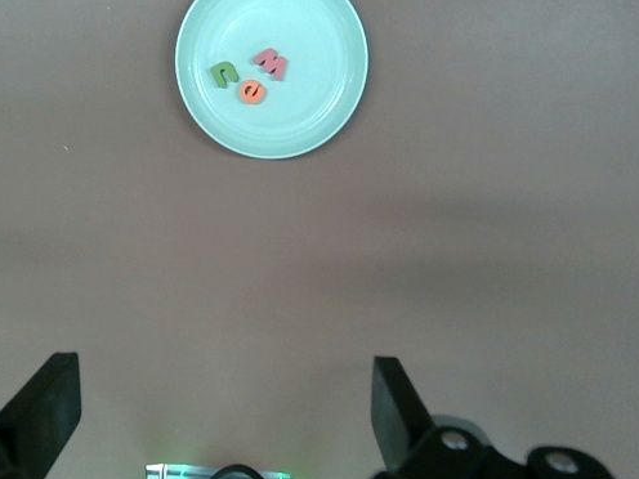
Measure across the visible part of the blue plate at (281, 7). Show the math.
Physical span ≈ 19.7 cm
Edges: (175, 59), (367, 59)
Span in the image = 367 - 175 = 192 px
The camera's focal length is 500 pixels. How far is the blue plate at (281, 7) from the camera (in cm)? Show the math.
Depth = focal length * physical span / span in the image = 500 * 19.7 / 192 = 51.3 cm
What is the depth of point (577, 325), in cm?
61.3
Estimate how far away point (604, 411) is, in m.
0.64
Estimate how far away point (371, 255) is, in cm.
59.0
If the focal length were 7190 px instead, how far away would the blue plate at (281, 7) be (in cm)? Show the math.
Depth = focal length * physical span / span in the image = 7190 * 19.7 / 192 = 737.7 cm
